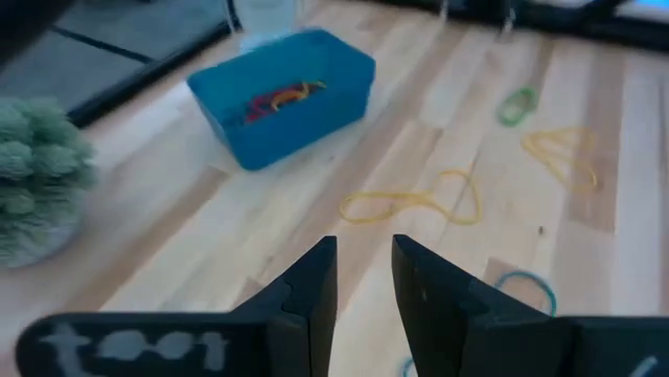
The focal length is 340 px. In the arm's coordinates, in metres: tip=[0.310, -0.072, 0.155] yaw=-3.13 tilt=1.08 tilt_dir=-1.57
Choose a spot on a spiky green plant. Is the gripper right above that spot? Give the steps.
Spiky green plant: at (47, 172)
Where the gripper would land: below the image
Offset right in the image ≈ -0.224 m
Offset up in the image ≈ 0.117 m
Image right, in the arm's axes = (cos(yaw), sin(yaw)) = (cos(-3.13), sin(-3.13)) = (-1.000, -0.012)
Image up, in the arm's axes = (-sin(yaw), cos(yaw)) = (0.012, -1.000)
Move = offset right * image right + offset up * image up = -0.224 * (-1.000, -0.012) + 0.117 * (0.012, -1.000) = (0.225, -0.114) m
Target = tip + move = (0.310, -0.072) + (0.225, -0.114) = (0.535, -0.186) m
Length of the move = sqrt(0.225^2 + (-0.114)^2) = 0.252 m
Lined up (within 0.02 m)? 0.252 >= 0.02, so no
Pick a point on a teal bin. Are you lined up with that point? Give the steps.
Teal bin: at (307, 58)
Where the gripper would land: below the image
Offset right in the image ≈ -0.047 m
Offset up in the image ≈ 0.366 m
Image right, in the arm's axes = (cos(yaw), sin(yaw)) = (cos(-3.13), sin(-3.13)) = (-1.000, -0.012)
Image up, in the arm's axes = (-sin(yaw), cos(yaw)) = (0.012, -1.000)
Move = offset right * image right + offset up * image up = -0.047 * (-1.000, -0.012) + 0.366 * (0.012, -1.000) = (0.051, -0.365) m
Target = tip + move = (0.310, -0.072) + (0.051, -0.365) = (0.361, -0.437) m
Length of the move = sqrt(0.051^2 + (-0.365)^2) = 0.369 m
Lined up (within 0.02 m)? 0.369 >= 0.02, so no
